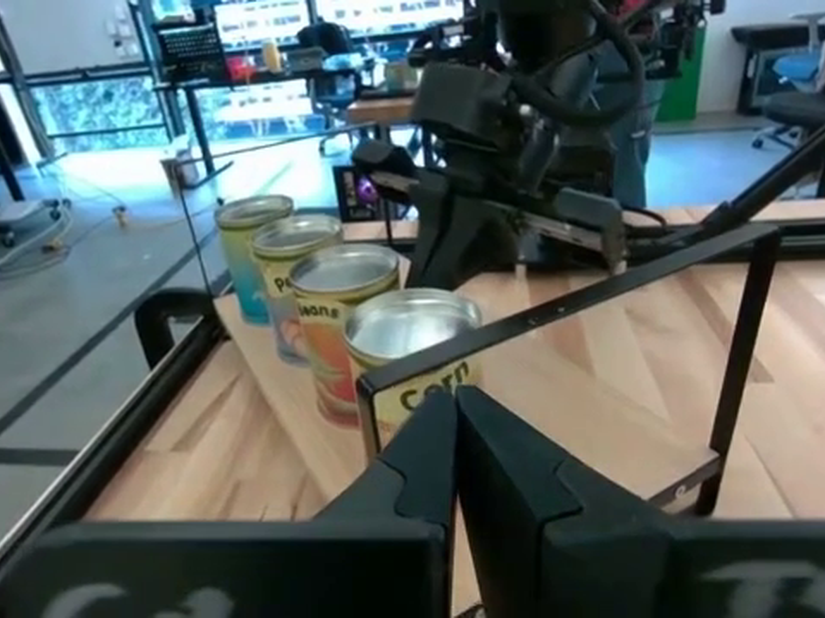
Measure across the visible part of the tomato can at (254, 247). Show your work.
Actual size ≈ 11.0 cm
Opposite edges: (254, 198), (254, 323)
Size in the image = 323 − 198 = 125 px
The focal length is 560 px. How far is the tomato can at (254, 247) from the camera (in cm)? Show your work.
Distance from the camera = focal length × actual size / size in the image = 560 × 11.0 / 125 = 49.3 cm
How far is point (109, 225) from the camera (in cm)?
357.5
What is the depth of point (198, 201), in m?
3.76
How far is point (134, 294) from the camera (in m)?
2.64
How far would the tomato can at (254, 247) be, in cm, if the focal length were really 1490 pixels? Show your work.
Distance from the camera = focal length × actual size / size in the image = 1490 × 11.0 / 125 = 131.1 cm
